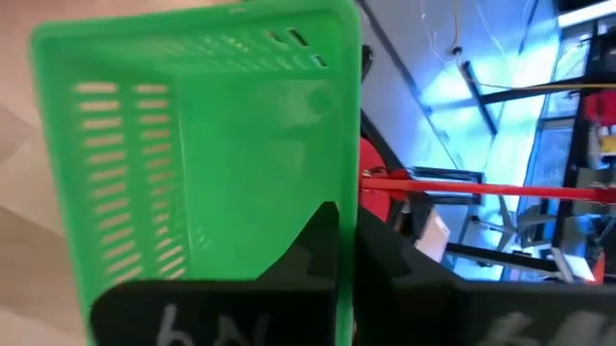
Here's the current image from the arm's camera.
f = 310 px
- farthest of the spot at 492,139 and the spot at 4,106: The spot at 492,139
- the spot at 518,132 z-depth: 343 cm
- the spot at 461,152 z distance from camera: 257 cm
